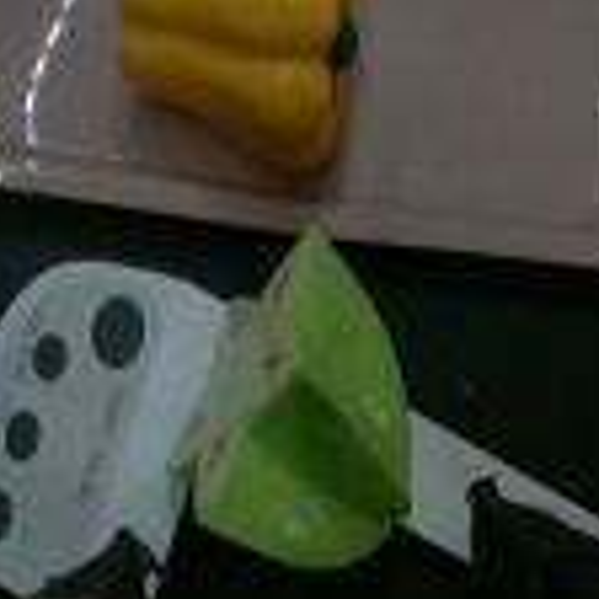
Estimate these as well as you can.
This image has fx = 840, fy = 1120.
So is the spot at <489, 286> further from the camera than 40 cm, would you say? True or false?
=> False.
Could you estimate how far the spot at <318, 120> is from the camera? (in cm) Leave out the unit.
=> 21.5
How far from the spot at <473, 302> is the spot at <184, 66>? (in cm) Leave out the unit.
=> 9.8
Check whether the distance from the camera to the spot at <473, 302> is below 20 cm. True or false?
=> False.
In terms of distance from the camera, does the spot at <558, 221> exceed the spot at <184, 66>? True or false?
=> True.
Estimate the real-world distance between the spot at <558, 221> and the spot at <45, 350>. (in cm) Leave out the unit.
=> 15.6
The spot at <45, 350> vs the spot at <147, 248>: is the first one farther from the camera? True or false?
=> False.
